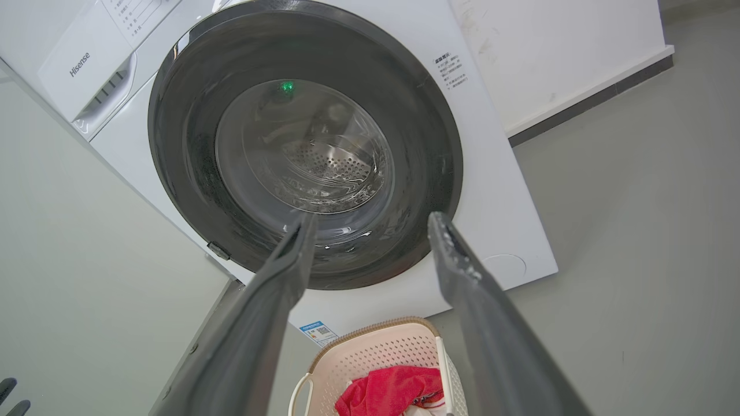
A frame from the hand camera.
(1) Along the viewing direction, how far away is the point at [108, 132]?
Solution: I'd say 0.462 meters.
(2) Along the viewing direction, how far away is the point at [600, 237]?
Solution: I'd say 0.627 meters.
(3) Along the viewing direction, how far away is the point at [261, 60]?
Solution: I'd say 0.365 meters.
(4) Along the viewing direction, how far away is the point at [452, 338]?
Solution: I'd say 0.645 meters.
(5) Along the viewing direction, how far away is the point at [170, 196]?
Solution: I'd say 0.496 meters.
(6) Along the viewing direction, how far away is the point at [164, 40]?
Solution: I'd say 0.392 meters.
